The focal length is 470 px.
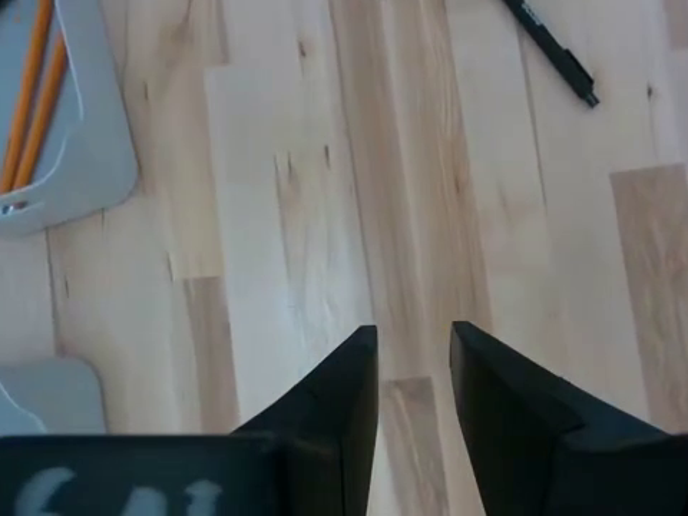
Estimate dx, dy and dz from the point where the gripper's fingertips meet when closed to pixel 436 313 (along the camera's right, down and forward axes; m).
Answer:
(0.045, 0.016, 0.192)

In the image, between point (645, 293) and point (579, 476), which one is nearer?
point (579, 476)

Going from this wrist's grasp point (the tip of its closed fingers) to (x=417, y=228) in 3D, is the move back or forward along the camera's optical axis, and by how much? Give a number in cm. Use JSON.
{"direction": "forward", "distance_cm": 19.7}

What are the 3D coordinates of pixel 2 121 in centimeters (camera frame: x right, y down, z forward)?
(-25.4, -10.2, 35.8)

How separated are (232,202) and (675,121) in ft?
0.972

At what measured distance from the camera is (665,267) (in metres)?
0.280

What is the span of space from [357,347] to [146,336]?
0.916 feet

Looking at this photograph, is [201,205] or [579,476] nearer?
[579,476]

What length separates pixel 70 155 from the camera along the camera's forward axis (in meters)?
0.272

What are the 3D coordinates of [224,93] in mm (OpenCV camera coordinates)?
(-84, -116, 333)

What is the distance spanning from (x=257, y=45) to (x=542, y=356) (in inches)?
11.30

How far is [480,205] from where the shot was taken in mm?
300

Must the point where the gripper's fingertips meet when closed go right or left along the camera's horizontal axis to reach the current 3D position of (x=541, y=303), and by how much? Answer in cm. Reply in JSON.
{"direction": "right", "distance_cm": 11.1}

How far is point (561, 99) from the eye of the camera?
29.7 centimetres

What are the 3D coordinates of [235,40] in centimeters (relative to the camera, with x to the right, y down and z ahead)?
(-7.6, -15.4, 33.5)

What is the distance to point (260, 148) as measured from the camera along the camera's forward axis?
0.327 meters

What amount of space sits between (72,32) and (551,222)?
32.8 centimetres

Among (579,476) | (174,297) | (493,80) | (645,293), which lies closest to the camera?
(579,476)

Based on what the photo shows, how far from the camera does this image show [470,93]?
0.306 m

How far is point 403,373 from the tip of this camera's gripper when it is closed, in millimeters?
201

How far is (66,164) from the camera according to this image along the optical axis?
270 millimetres

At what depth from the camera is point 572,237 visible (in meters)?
0.290

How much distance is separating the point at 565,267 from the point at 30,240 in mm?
376

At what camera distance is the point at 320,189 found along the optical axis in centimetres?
31.8

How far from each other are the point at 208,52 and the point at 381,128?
0.138 meters

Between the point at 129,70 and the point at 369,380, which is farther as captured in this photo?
the point at 129,70

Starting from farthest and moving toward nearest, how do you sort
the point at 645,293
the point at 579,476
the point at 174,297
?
the point at 174,297 → the point at 645,293 → the point at 579,476
